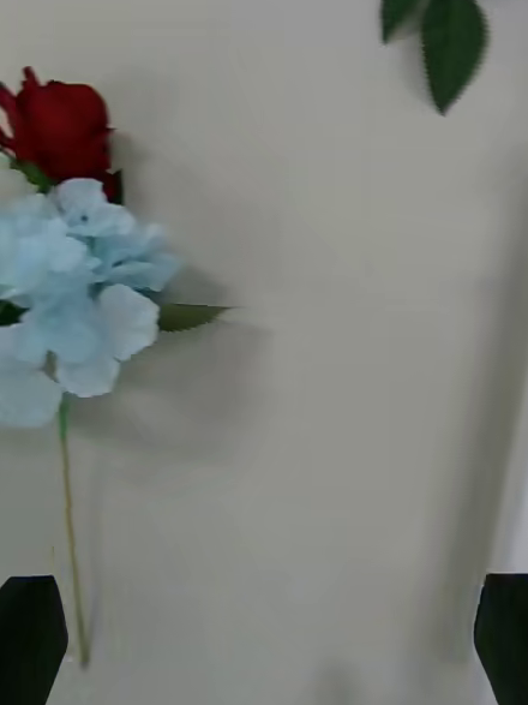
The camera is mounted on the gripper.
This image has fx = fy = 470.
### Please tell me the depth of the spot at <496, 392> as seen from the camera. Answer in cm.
26.7 cm.

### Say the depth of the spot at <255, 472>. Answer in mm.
301 mm.

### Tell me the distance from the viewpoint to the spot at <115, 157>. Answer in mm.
352 mm.

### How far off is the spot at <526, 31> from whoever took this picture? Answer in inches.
11.1 in.

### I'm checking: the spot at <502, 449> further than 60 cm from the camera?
No.

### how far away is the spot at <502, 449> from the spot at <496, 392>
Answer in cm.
3.2 cm.

